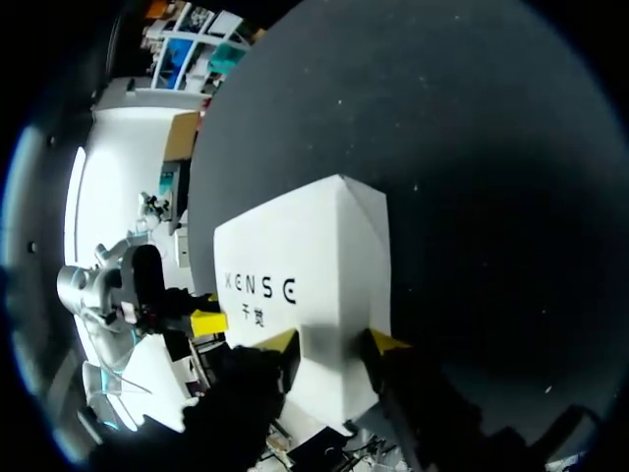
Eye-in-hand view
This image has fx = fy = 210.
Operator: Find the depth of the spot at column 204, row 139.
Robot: roughly 473 mm
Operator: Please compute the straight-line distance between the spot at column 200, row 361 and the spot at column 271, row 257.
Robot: roughly 1702 mm
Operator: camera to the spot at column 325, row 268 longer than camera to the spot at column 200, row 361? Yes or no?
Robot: no
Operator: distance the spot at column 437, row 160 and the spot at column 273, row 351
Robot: roughly 127 mm
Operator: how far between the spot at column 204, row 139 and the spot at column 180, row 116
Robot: roughly 861 mm
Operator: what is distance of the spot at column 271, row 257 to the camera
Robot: roughly 127 mm
